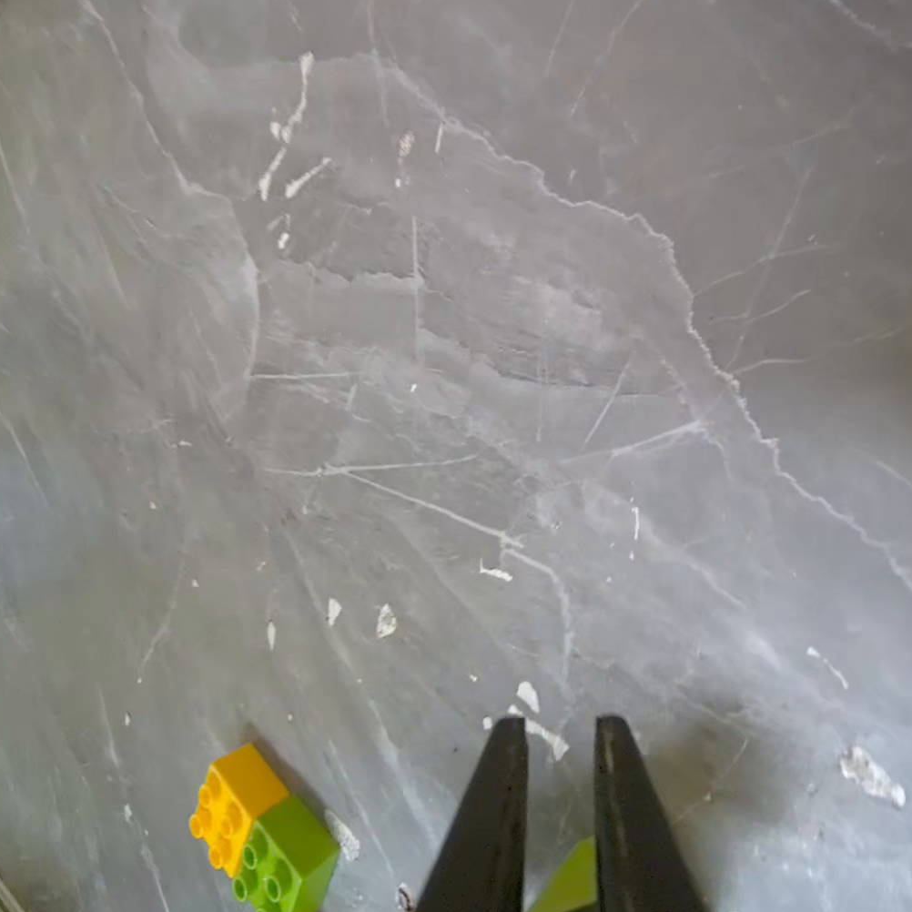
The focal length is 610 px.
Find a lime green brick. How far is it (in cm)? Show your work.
Location: (293, 850)
Edge pixels: (244, 901), (327, 833)
Apparent size = √((327 − 244)² + (901 − 833)²) = 107 px
Physical size ≈ 4.2 cm
Distance = focal length × physical size ÷ apparent size = 610 × 4.2 ÷ 107 = 23.9 cm
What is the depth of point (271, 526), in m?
0.278
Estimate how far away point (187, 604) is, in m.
0.311
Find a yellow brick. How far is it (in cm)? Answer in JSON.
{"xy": [245, 790], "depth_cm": 26.2}
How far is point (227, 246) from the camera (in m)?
0.294
